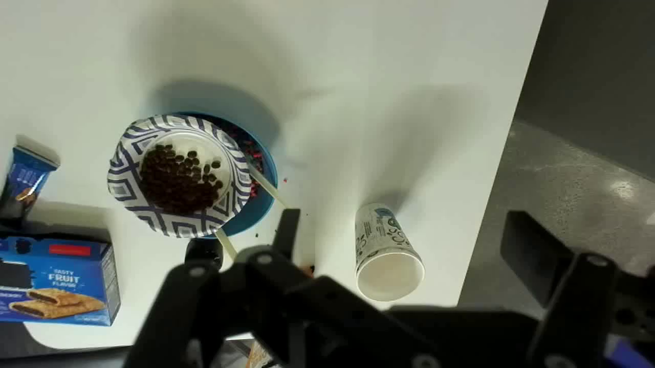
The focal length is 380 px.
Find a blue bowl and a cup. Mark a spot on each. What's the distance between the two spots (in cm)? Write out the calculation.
Blue bowl: pixel (253, 211), depth ≈ 49.4 cm
Cup: pixel (384, 230), depth ≈ 50.7 cm
Offset across the image ≈ 17.5 cm
Depth offset = 50.7 - 49.4 = 1.3 cm
Straight-line distance = √(offset across the image² + depth offset²) = √(17.5² + 1.3²) = 17.5 cm
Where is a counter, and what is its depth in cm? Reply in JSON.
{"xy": [435, 41], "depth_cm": 44.8}
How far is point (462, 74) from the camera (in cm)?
47.2
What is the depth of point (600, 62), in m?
0.682
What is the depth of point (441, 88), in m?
0.480
